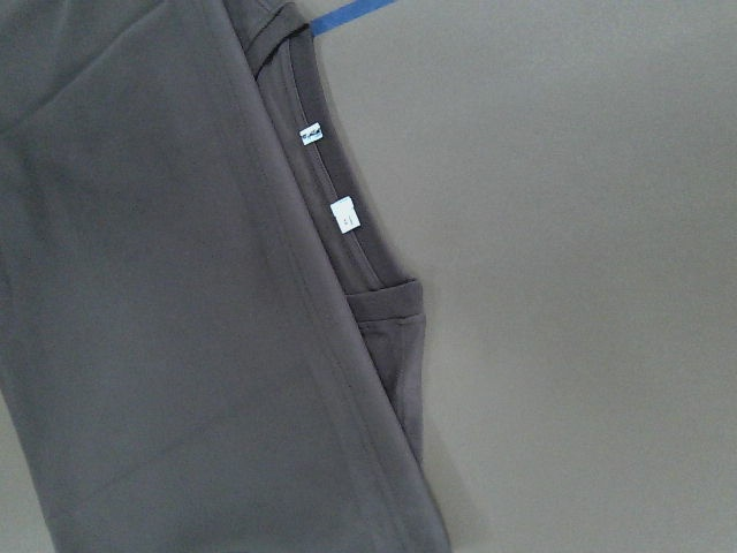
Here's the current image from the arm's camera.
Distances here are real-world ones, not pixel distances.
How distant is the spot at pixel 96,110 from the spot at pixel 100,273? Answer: 4.6 in
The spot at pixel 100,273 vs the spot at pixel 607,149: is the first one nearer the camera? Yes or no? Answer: no
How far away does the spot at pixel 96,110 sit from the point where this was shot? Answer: 14.8 in
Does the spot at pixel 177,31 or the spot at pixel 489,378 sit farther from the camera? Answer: the spot at pixel 177,31
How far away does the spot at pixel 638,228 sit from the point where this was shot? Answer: 10.3 in
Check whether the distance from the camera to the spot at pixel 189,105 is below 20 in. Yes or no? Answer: yes
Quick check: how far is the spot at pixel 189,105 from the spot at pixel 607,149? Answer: 10.0 in
